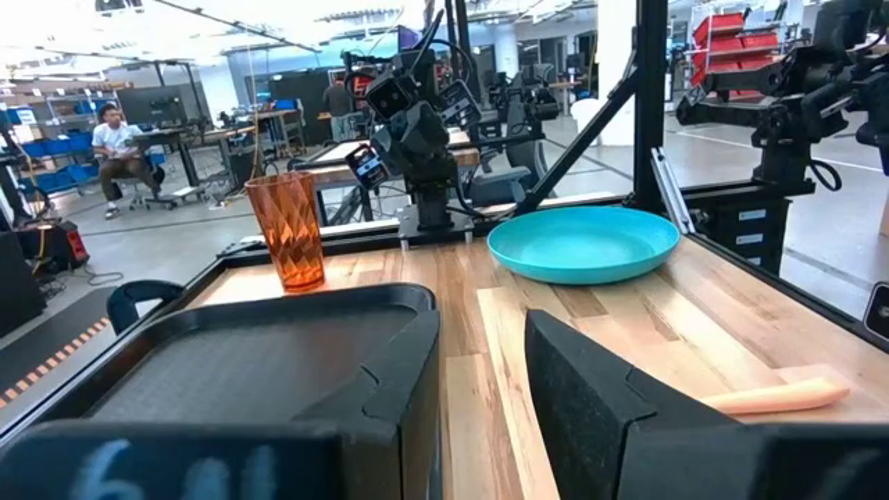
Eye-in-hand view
You're looking through the wrist camera. How would you move to aim straight at the orange-tan handle at (807, 395)? Answer: Right: 24.8 centimeters, then down: 14.9 centimeters.
Along the gripper's forward direction, how far do the fingertips have left to the orange-tan handle at (807, 395)? Answer: 17.0 centimeters.
